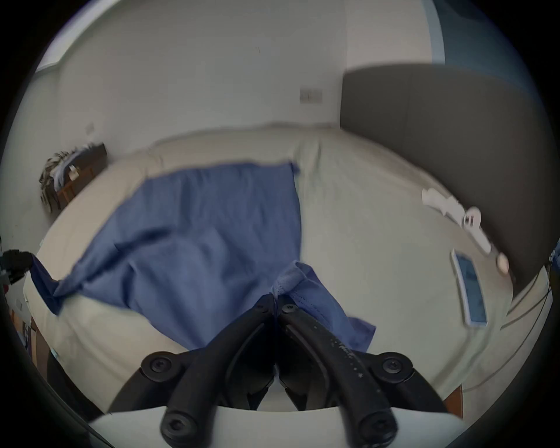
Depth to the point at (241, 232), please.
0.263 m
Depth to the point at (271, 116), please.
1.110 m
Depth to the point at (262, 97), please.
1.000 m
Depth to the point at (168, 334), please.
0.129 m
